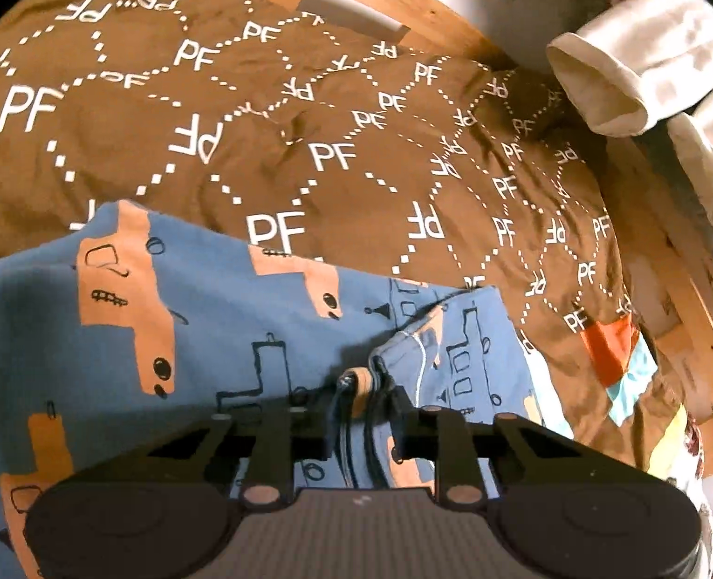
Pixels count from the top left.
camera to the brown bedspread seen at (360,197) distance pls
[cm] 20.1 centimeters
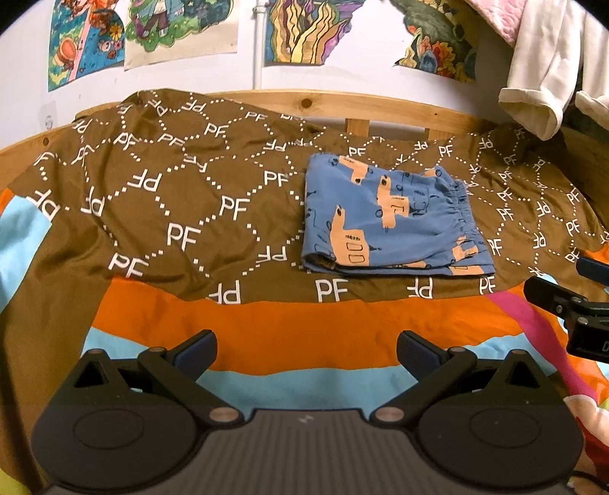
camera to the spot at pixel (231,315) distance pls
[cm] 22.9 centimeters
